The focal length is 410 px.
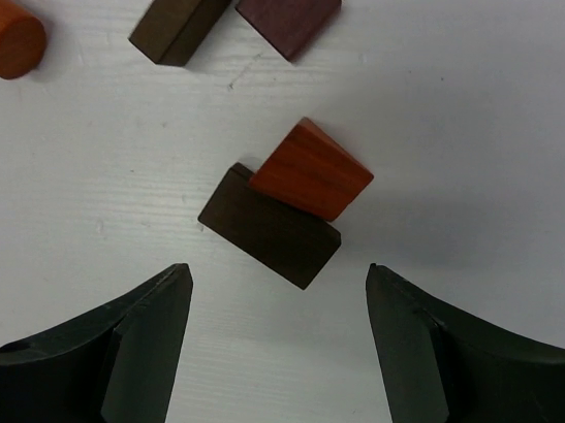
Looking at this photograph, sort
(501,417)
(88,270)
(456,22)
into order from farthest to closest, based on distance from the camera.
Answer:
(88,270) → (456,22) → (501,417)

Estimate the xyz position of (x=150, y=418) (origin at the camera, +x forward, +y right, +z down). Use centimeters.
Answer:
(10.5, -3.5, 5.4)

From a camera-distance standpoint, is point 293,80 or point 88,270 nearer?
point 293,80

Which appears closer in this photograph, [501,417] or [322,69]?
[501,417]

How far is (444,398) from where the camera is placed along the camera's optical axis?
0.259ft

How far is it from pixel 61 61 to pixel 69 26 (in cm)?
1.6

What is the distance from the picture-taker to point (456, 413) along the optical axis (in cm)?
7.4

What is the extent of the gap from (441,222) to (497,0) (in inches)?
3.61

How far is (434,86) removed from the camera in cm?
16.9

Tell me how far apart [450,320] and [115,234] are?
167 millimetres

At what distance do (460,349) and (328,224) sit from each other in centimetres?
11.6

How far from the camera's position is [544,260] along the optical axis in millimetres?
186

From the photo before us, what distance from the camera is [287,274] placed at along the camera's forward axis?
185mm

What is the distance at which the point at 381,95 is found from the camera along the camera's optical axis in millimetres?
172

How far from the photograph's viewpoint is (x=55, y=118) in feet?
0.62

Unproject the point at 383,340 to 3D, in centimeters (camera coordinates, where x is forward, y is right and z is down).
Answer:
(12.6, 3.1, 4.0)

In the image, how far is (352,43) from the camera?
6.60 inches

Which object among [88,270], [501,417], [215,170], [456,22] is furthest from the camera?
[88,270]

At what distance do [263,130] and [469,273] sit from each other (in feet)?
0.38

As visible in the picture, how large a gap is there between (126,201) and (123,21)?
3.20 inches

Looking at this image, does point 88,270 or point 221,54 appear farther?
point 88,270

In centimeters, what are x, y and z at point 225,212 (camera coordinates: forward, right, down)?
(17.9, -2.5, 0.0)

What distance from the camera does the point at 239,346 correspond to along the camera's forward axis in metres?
0.22
